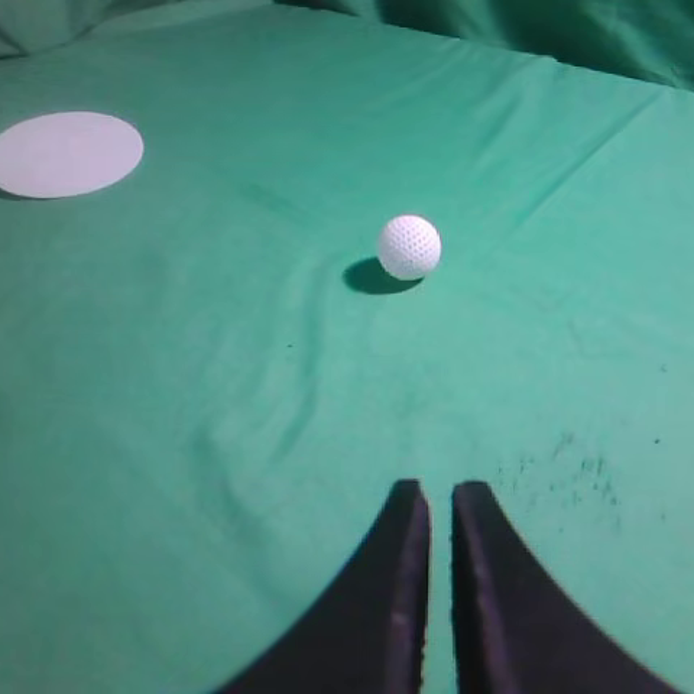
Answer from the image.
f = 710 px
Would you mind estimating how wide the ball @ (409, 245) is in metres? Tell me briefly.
Just about 0.039 m.

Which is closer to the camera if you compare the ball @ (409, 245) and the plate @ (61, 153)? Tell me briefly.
Should be the ball.

